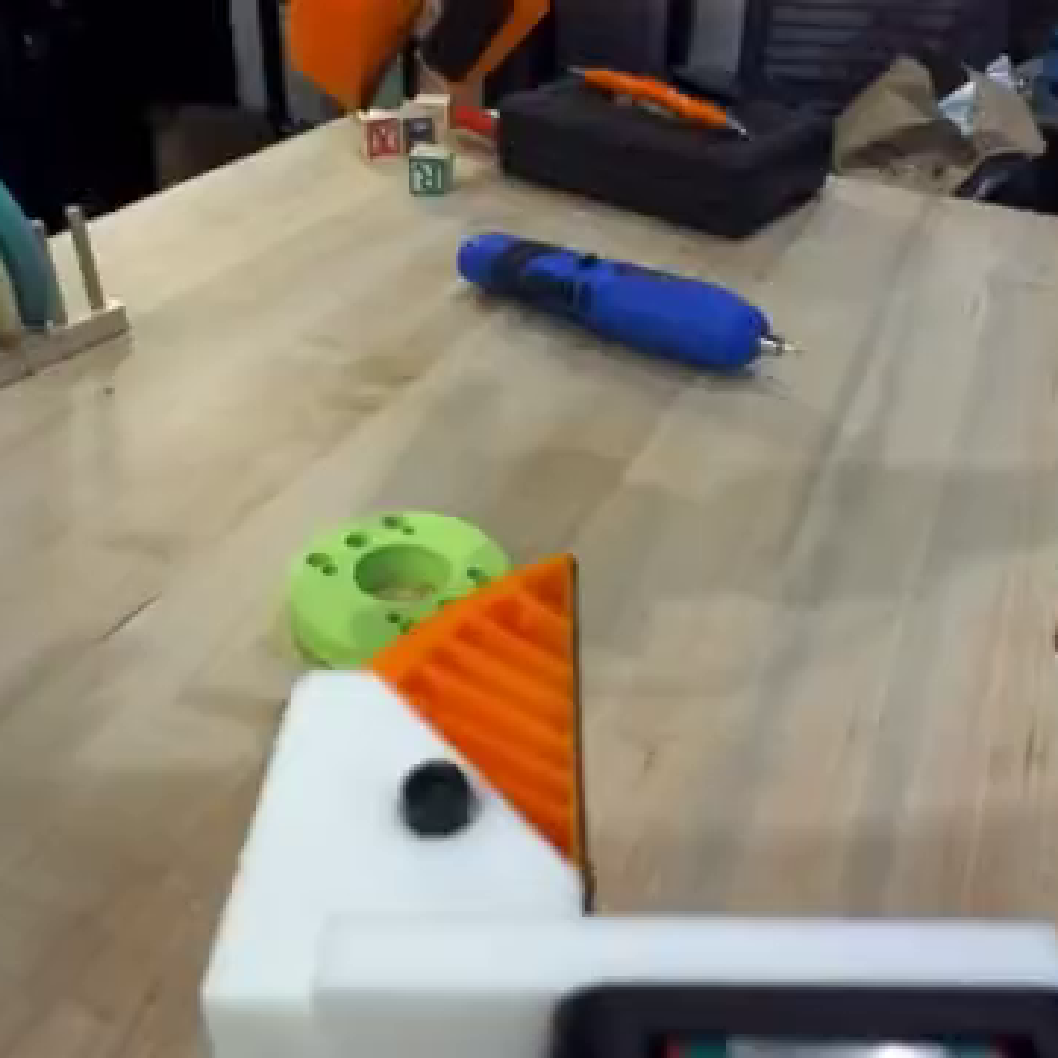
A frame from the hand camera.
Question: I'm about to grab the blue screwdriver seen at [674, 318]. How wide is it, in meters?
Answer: 0.044

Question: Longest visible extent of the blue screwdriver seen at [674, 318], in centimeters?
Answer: 21.6

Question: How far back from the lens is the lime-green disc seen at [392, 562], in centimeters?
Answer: 43.4

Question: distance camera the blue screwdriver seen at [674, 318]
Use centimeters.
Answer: 60.1

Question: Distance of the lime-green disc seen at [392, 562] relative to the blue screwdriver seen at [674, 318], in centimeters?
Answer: 25.0

